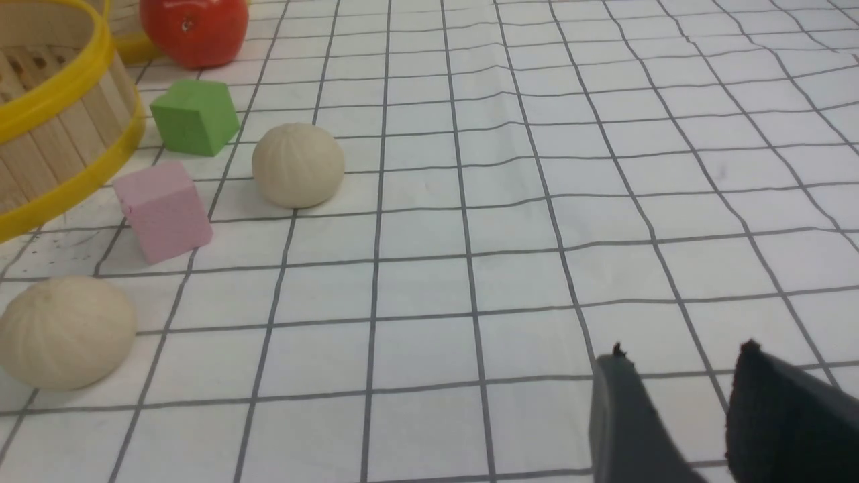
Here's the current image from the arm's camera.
The distance of the green cube located at (195, 116) from the pink cube located at (156, 192) is about 0.087 metres.
In the comparison between the green cube located at (195, 116) and the pink cube located at (156, 192), the closer to the camera is the pink cube.
The basket located at (70, 101) appears at a camera distance of 0.341 metres.
